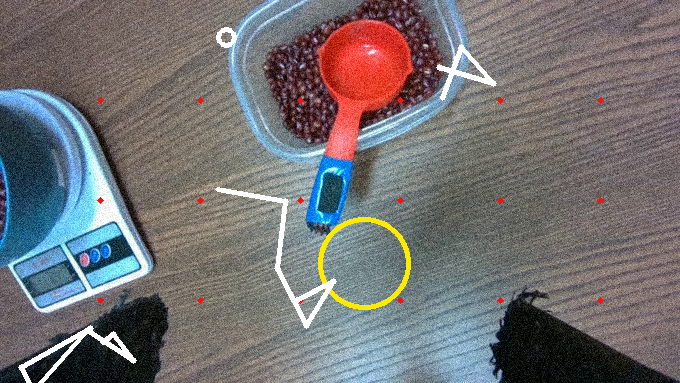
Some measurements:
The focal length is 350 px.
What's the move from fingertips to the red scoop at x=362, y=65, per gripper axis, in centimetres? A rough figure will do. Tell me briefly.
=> Approximately 2 centimetres right, 5 centimetres up and 21 centimetres forward.
